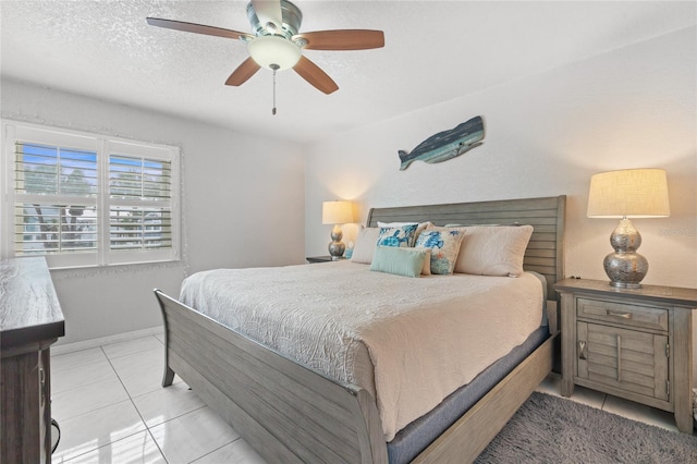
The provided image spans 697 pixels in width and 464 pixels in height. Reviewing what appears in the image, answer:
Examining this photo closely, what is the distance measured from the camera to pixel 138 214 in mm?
3475

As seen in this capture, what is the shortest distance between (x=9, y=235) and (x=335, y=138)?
3563mm

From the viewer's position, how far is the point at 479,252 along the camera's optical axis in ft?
8.20

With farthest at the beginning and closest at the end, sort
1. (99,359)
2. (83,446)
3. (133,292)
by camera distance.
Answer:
(133,292), (99,359), (83,446)

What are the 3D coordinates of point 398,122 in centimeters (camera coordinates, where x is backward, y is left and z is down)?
(-374, -59, -129)

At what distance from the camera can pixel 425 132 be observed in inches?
137

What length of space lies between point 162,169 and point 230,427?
9.82ft

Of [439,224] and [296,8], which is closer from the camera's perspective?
[296,8]

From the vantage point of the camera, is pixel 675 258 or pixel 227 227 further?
pixel 227 227

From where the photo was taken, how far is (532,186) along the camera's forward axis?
277 centimetres

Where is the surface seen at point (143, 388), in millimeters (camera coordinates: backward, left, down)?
(-2314, 1503, 1144)

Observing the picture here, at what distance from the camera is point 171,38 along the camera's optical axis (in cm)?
220

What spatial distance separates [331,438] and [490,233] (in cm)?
203

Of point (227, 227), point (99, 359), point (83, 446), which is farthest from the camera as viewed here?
point (227, 227)

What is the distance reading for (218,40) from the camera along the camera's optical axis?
87.8 inches

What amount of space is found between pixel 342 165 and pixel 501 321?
3.19m

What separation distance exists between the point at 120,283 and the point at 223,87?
2281 millimetres

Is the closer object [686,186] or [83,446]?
[83,446]

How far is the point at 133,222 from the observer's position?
11.2 ft

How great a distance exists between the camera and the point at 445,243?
254cm

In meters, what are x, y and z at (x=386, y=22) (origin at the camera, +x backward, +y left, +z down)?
(-2.05, -0.24, -1.36)

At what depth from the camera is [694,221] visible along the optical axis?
2086mm

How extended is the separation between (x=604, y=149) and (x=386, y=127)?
219cm
